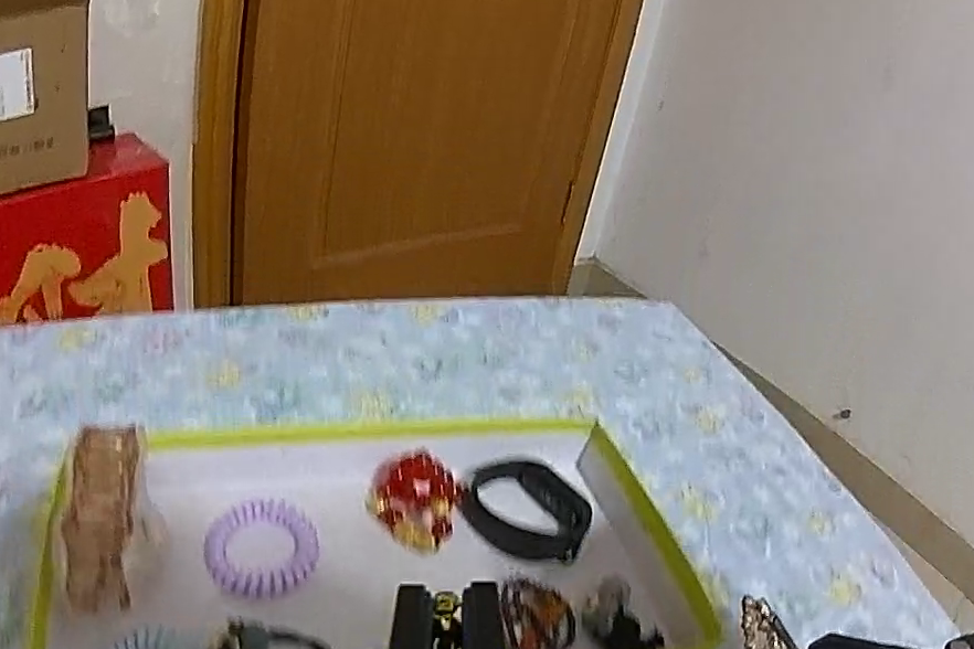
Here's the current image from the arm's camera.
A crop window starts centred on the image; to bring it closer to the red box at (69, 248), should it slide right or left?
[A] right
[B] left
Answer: B
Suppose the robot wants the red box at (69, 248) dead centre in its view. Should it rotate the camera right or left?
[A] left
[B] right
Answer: A
